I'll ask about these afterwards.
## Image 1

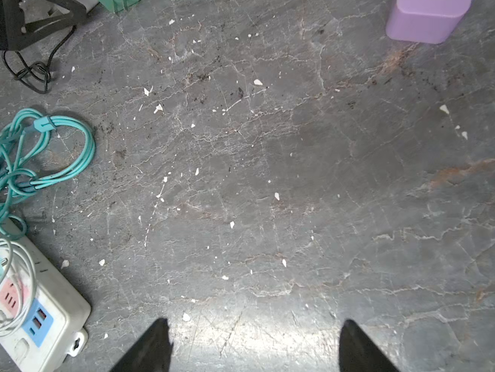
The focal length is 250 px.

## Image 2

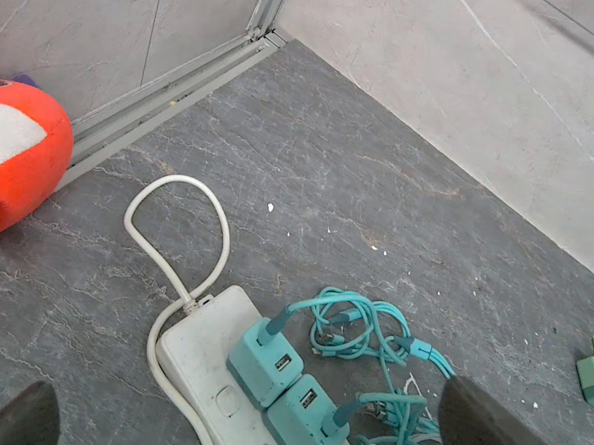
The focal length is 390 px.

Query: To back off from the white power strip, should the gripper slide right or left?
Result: right
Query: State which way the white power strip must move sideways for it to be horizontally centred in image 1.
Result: right
